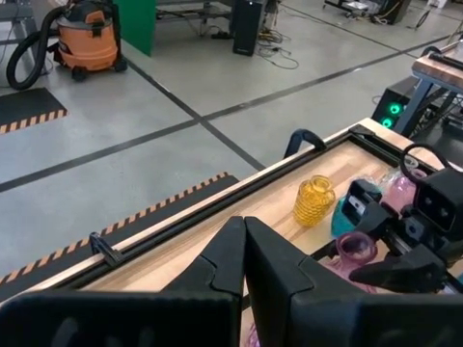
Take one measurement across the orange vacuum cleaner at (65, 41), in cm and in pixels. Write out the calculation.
Actual span ~ 87.3 cm
Opposite edges: (15, 50), (119, 33)
Apparent span = sqrt((119 - 15)**2 + (50 - 33)**2) = 105 px
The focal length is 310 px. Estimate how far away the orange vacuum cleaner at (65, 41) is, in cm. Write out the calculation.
Distance from the camera = focal length * actual span / apparent span = 310 * 87.3 / 105 = 257.7 cm
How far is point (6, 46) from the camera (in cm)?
276.4
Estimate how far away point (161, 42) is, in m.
3.663
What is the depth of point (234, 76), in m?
3.246
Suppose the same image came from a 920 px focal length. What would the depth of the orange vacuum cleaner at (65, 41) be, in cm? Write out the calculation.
Distance from the camera = focal length * actual span / apparent span = 920 * 87.3 / 105 = 764.9 cm
